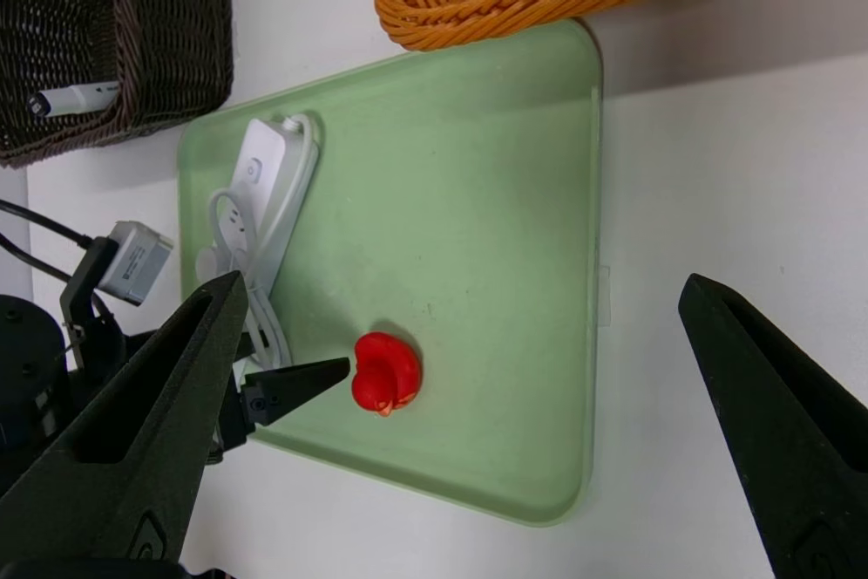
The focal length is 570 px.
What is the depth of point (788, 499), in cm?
8.0
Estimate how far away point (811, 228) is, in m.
0.231
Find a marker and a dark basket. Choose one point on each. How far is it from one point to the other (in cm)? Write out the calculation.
Marker: pixel (72, 97), depth ≈ 36.1 cm
Dark basket: pixel (145, 79), depth ≈ 38.6 cm
Gap in the image plane ≈ 4.2 cm
Depth gap = 38.6 - 36.1 = 2.5 cm
Distance = √(gap in the image plane² + depth gap²) = √(4.2² + 2.5²) = 4.9 cm
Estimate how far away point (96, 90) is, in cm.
37.8
